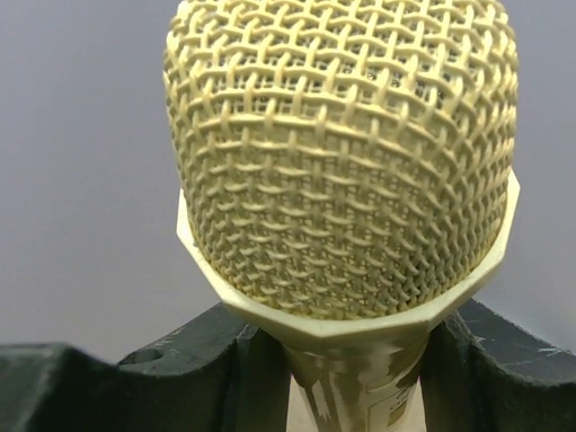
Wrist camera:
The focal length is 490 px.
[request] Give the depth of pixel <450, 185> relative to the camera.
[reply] About 6.4 cm
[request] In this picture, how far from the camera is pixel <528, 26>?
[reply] About 49.5 cm
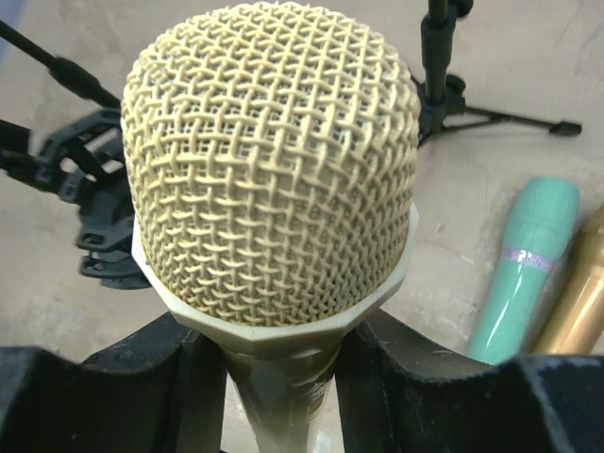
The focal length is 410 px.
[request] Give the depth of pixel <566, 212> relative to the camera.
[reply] About 30.8 cm
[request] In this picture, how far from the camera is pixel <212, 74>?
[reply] About 6.2 cm
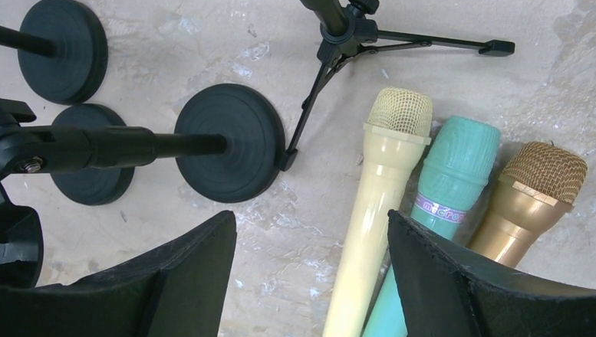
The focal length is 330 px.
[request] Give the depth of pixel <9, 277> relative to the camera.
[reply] About 14.9 cm
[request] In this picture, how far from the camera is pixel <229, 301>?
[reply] About 33.1 cm
